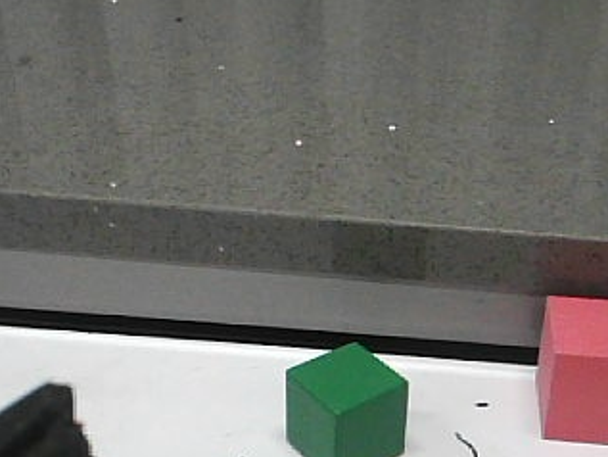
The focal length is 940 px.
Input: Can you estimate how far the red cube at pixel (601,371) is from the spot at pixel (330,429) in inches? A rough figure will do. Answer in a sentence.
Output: Measured point to point, the spot at pixel (330,429) and the red cube at pixel (601,371) are 6 inches apart.
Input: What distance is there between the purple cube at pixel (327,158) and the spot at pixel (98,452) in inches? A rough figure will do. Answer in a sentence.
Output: This photo doesn't show any purple cube.
